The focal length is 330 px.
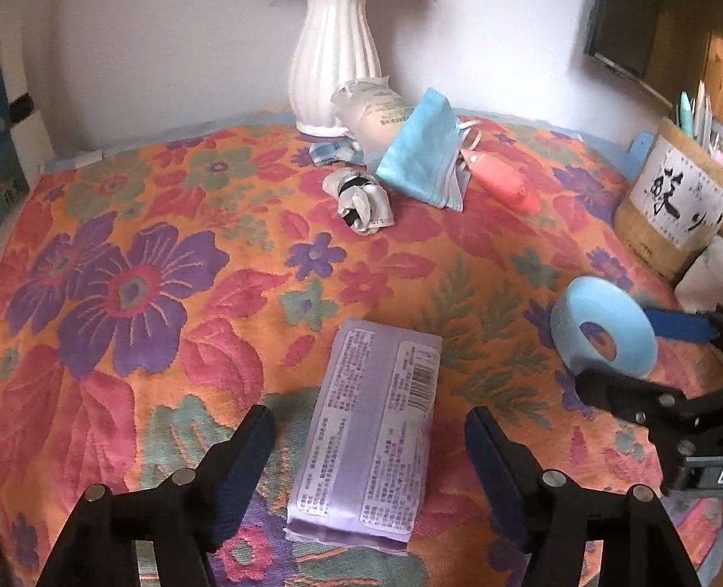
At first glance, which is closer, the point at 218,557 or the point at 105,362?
the point at 218,557

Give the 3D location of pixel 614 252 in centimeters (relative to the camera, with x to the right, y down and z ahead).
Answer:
(20.8, -4.0, 21.6)

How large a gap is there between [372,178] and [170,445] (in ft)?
0.61

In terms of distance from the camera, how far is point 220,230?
192mm

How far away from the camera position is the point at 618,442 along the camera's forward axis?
112 millimetres

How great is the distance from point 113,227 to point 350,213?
18.0 centimetres

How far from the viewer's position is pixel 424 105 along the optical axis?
0.694 feet

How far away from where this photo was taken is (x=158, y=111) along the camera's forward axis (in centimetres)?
31.3

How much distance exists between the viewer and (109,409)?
11.1 centimetres

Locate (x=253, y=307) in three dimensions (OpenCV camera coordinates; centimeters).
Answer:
(-5.2, 0.6, 15.5)

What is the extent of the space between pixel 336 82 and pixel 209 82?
0.617 ft

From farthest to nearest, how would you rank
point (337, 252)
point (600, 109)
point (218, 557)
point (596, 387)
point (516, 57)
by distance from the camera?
point (600, 109)
point (516, 57)
point (337, 252)
point (596, 387)
point (218, 557)

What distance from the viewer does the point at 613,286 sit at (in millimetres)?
155

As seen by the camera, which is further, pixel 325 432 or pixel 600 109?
pixel 600 109

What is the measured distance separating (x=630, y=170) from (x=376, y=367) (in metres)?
0.61

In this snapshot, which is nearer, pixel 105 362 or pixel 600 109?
pixel 105 362

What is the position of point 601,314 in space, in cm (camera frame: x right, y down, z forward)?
(14.2, 0.9, 16.0)

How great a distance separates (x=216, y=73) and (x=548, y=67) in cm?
49.4

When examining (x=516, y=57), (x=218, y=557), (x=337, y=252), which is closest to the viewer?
(x=218, y=557)

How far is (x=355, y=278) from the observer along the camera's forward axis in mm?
171

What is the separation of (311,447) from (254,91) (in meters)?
0.41

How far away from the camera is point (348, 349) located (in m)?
0.12

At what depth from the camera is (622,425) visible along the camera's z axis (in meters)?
0.12
